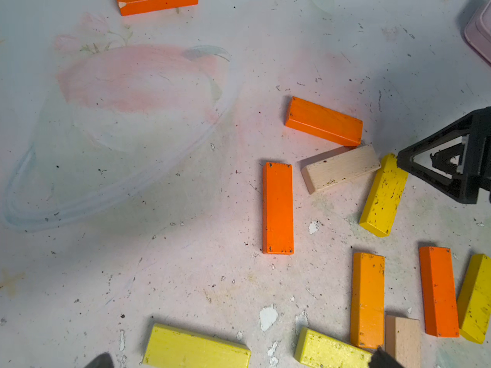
Input: For my lab report, what is the width of the orange wooden plank at x=276, y=173?
Output: Around 3.0 cm.
Input: Please give distance of the orange block at x=315, y=120 from the yellow block at x=183, y=351.
Output: Around 25.1 cm.
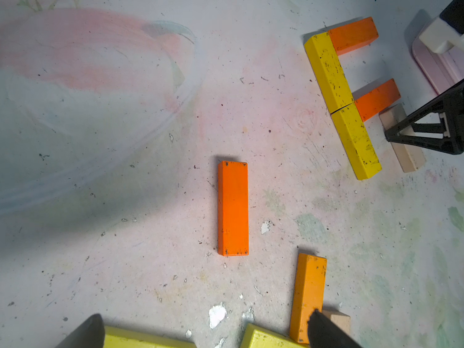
Input: For my lab report, what is the width of the yellow block at x=322, y=56?
Output: Around 3.2 cm.
Input: Please give distance of the orange block at x=234, y=202 from the yellow block at x=322, y=56.
Output: Around 20.6 cm.
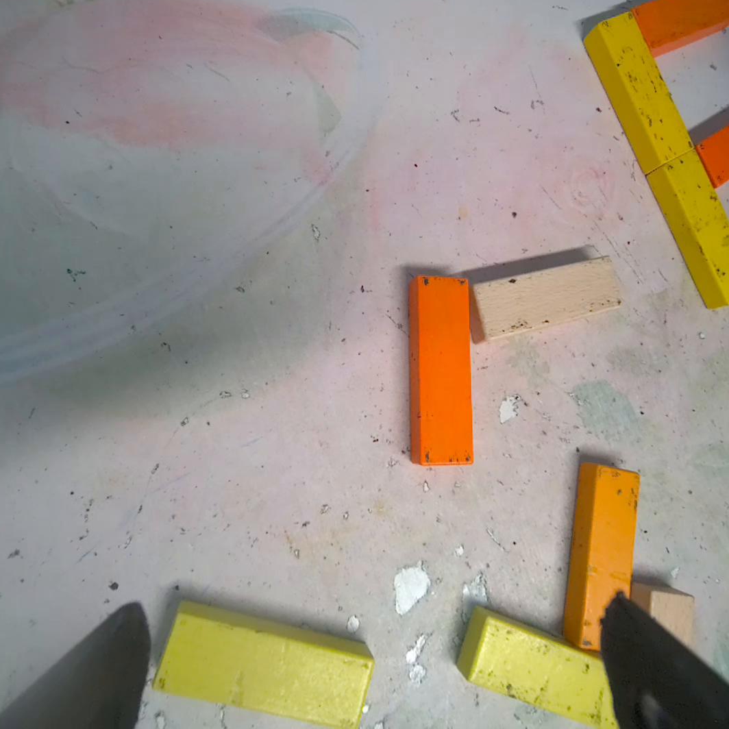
Input: Please give distance of the yellow block at x=236, y=658 from the orange block at x=437, y=296.
Output: Around 17.5 cm.
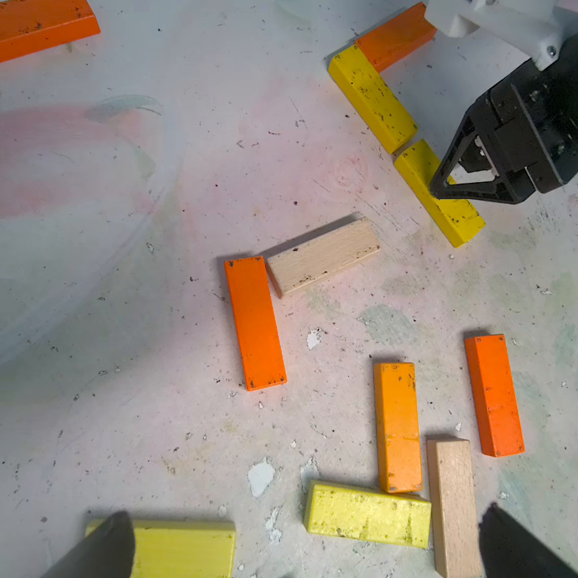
Input: Please give distance of the orange wooden plank at x=501, y=434 from the orange block at x=15, y=28.
Output: Around 45.0 cm.
